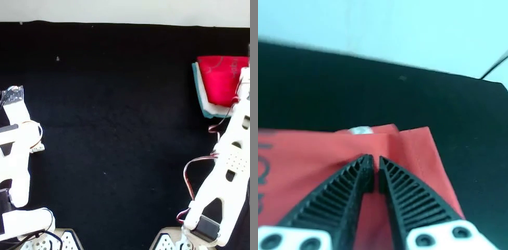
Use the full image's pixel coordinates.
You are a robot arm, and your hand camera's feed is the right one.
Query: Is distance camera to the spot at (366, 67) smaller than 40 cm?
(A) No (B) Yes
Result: B
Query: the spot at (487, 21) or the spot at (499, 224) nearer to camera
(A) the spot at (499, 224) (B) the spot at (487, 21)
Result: A
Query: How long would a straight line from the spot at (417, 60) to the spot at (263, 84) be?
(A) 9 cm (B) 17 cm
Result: B
